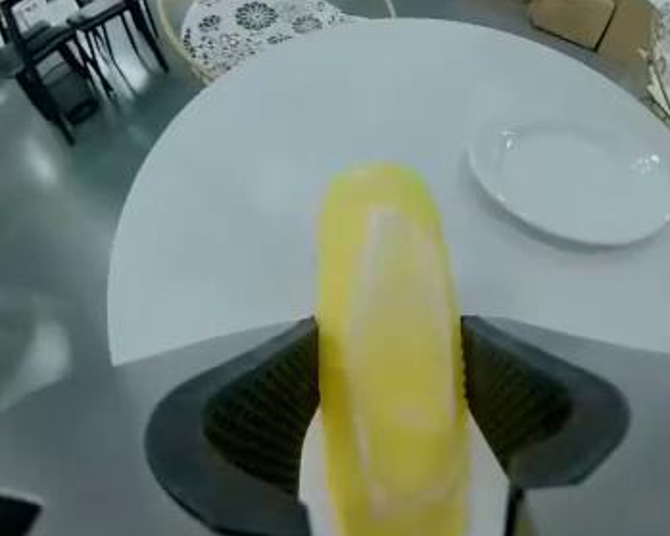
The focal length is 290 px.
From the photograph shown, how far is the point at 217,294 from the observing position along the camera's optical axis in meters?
0.152

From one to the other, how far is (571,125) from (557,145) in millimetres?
36

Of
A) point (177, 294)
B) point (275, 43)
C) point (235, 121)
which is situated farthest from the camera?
point (275, 43)

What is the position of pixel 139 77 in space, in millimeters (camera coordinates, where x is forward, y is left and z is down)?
(1310, 1185, -983)

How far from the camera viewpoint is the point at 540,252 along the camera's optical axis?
0.472ft

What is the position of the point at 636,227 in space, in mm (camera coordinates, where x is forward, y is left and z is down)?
(131, -195, -12)

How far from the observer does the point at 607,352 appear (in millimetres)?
64

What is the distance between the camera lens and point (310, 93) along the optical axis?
0.667ft

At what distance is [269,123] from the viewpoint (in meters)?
0.193

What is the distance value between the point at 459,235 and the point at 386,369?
8.5 cm

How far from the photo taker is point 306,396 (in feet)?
0.393

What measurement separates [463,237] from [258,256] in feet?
0.371

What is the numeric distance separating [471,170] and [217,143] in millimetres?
177

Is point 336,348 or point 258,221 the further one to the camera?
point 258,221

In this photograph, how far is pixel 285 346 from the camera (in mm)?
105

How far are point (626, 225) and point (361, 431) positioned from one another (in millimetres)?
197

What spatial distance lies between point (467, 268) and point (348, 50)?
0.747 feet

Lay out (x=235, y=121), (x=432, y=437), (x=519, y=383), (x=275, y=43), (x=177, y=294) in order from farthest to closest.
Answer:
1. (x=275, y=43)
2. (x=235, y=121)
3. (x=177, y=294)
4. (x=432, y=437)
5. (x=519, y=383)

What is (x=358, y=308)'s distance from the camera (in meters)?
0.116

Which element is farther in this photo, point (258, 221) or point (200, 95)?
point (200, 95)

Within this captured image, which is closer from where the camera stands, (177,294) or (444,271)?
(444,271)

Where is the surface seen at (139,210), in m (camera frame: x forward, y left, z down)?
(0.171, 0.125, -0.029)

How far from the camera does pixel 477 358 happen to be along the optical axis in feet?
0.342
